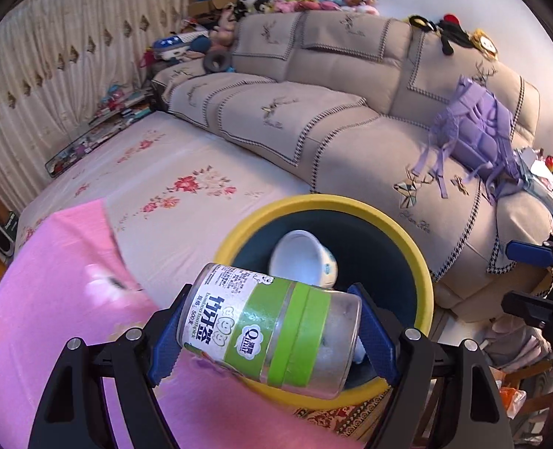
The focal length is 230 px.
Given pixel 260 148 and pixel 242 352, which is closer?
pixel 242 352

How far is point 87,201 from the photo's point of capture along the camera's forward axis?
103.2cm

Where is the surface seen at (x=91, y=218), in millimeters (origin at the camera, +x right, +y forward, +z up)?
(-239, 224, 9)

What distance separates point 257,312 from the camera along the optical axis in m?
0.084

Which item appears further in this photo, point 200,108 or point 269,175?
point 200,108

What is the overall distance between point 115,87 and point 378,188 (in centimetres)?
255.9

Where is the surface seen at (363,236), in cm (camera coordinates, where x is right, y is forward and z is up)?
(11.1, 27.7, -1.5)

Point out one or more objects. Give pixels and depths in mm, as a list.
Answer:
- jar (269, 328): 80 mm

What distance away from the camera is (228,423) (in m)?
0.101

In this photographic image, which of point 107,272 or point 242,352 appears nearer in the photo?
point 242,352

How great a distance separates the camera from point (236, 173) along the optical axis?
1.063 m

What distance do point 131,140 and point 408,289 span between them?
192.6 centimetres

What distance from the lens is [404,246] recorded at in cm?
23.4

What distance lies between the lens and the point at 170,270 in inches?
29.20

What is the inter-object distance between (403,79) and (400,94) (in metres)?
0.086

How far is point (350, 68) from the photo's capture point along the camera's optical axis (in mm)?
979

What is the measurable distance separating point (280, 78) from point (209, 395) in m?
1.637

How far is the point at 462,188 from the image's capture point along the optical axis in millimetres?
555
